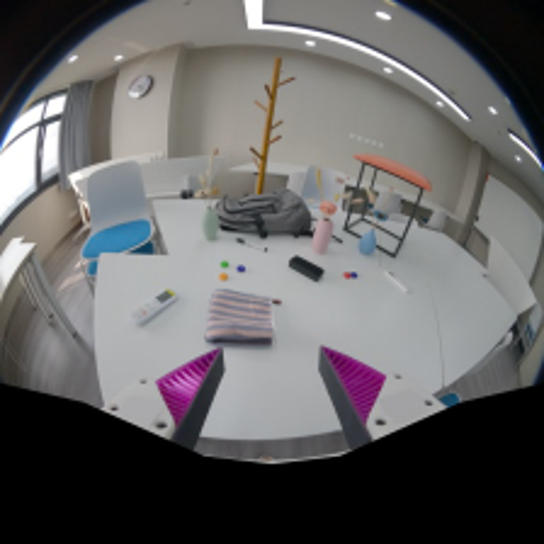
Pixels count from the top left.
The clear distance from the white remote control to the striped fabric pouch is 11.1 centimetres.
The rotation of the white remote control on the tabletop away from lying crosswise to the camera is 59°.
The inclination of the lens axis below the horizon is 38°.
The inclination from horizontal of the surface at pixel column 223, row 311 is 5°.
